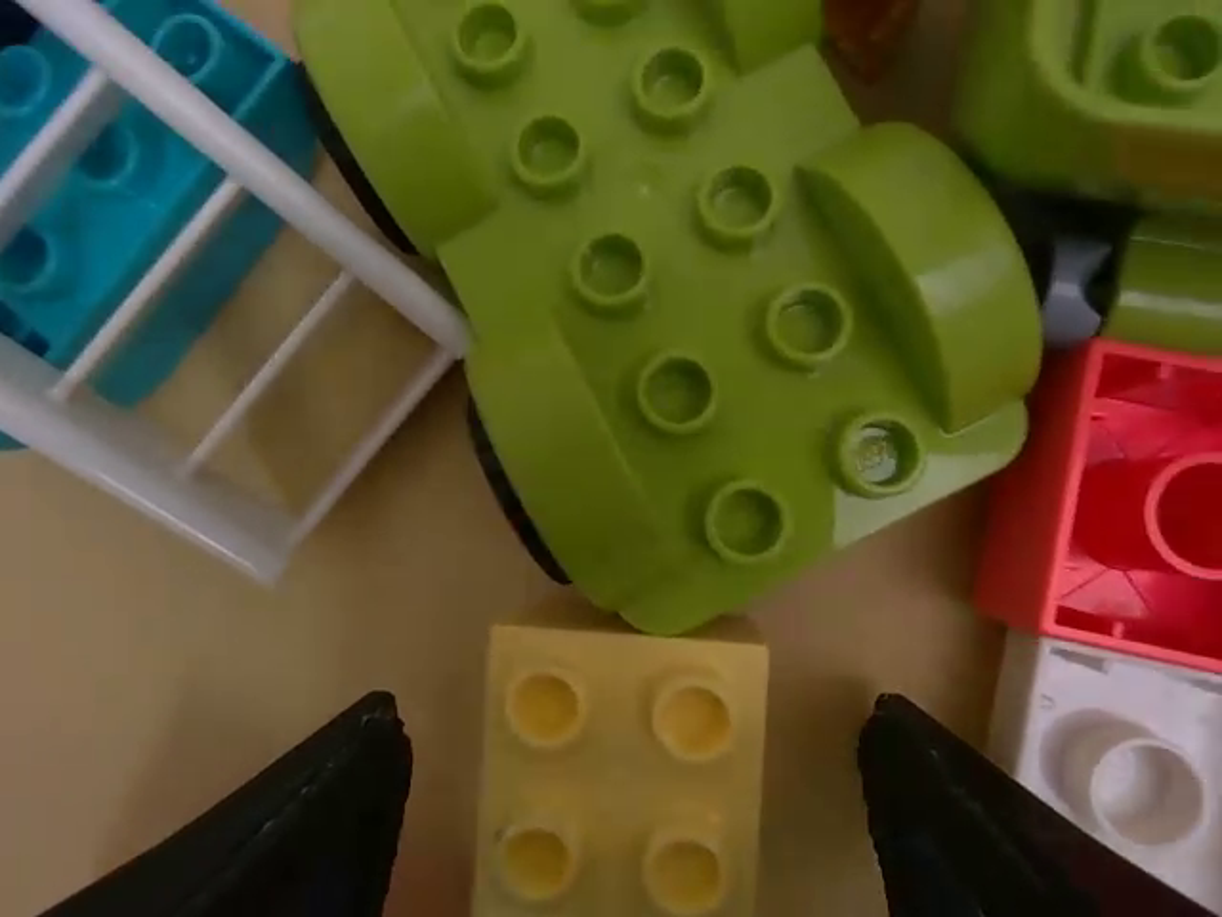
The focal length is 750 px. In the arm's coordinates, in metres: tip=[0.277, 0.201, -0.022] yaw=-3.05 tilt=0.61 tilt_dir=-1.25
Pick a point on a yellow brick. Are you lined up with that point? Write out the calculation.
Yellow brick: pixel (625, 763)
Going straight down, the gripper lands at: (631, 736)
Error right in the picture ~ 0.000 m
Error up in the picture ~ -0.001 m
Picture right, in the arm's axes = (cos(yaw), sin(yaw)) = (cos(-3.05), sin(-3.05)) = (-0.996, -0.091)
Picture up, in the arm's axes = (-sin(yaw), cos(yaw)) = (0.091, -0.996)
Move = error right * picture right + error up * picture up = 0.000 * (-0.996, -0.091) + (-0.001) * (0.091, -0.996) = (0.000, 0.001) m
Target = tip + move = (0.277, 0.201) + (0.000, 0.001) = (0.277, 0.202) m
Distance to move = sqrt(0.000**2 + 0.001**2) = 0.001 m
Lined up (within 0.02 m)? 0.001 < 0.02, so yes
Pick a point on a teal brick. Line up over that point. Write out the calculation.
Teal brick: pixel (247, 96)
Going straight down, the gripper lands at: (631, 736)
Error right in the picture ~ -0.050 m
Error up in the picture ~ 0.083 m
Picture right, in the arm's axes = (cos(yaw), sin(yaw)) = (cos(-3.05), sin(-3.05)) = (-0.996, -0.091)
Picture up, in the arm's axes = (-sin(yaw), cos(yaw)) = (0.091, -0.996)
Move = error right * picture right + error up * picture up = -0.050 * (-0.996, -0.091) + 0.083 * (0.091, -0.996) = (0.057, -0.078) m
Target = tip + move = (0.277, 0.201) + (0.057, -0.078) = (0.334, 0.123) m
Distance to move = sqrt(0.057**2 + (-0.078)**2) = 0.097 m
Lined up to begin with (within 0.02 m)? 0.097 >= 0.02, so no
